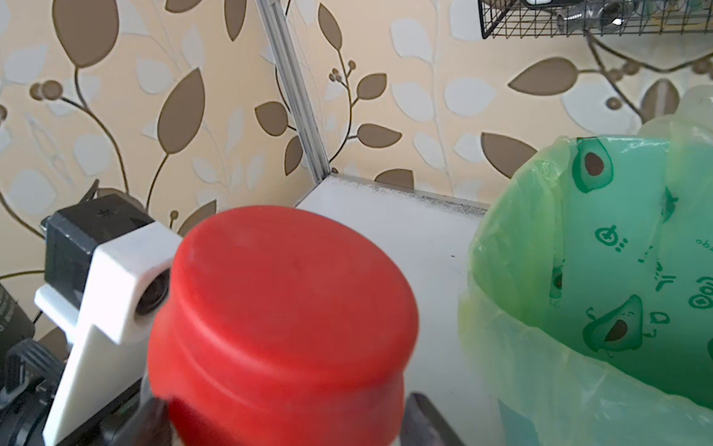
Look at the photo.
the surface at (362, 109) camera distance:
820 millimeters
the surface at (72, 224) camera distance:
139 millimeters
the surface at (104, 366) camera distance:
155 millimeters
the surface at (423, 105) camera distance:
741 millimeters
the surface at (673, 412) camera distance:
234 millimeters
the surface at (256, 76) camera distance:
802 millimeters
